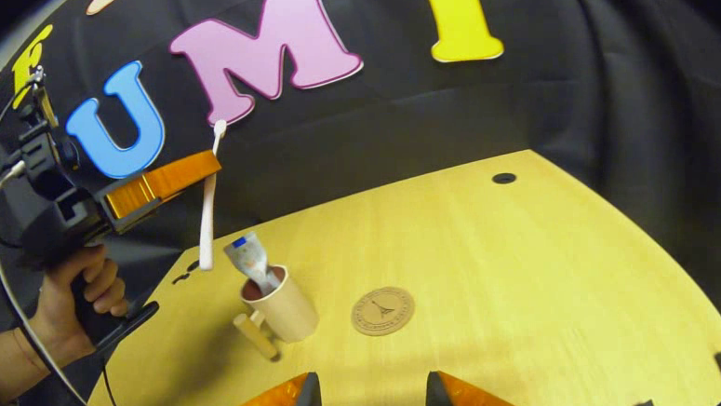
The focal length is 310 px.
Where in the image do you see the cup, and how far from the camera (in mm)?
[284, 306], 335 mm

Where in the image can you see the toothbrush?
[206,211]

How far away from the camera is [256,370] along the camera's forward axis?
327 millimetres

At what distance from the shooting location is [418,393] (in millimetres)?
233

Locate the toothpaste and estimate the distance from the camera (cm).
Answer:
(251, 261), 35.2 cm

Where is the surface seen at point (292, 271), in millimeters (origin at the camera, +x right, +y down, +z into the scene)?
(-129, 144, 540)

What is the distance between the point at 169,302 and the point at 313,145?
22.58 inches

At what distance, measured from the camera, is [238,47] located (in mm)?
511

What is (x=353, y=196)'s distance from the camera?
779 mm

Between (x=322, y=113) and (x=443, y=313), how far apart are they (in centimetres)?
52.5

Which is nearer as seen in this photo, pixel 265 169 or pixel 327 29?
pixel 327 29

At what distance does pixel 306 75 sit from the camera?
576 millimetres

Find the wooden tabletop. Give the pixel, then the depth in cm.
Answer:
(514,295), 31.0 cm

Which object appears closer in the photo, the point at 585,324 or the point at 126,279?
the point at 585,324

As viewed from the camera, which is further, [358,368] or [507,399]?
[358,368]

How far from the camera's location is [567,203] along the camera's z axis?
43.9 cm

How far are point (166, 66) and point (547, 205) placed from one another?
33.10 inches

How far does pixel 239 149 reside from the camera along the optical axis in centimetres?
67.3

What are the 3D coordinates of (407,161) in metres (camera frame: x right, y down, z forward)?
(0.115, -0.119, 0.736)

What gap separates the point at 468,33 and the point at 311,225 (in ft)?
2.055

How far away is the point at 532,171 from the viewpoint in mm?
588
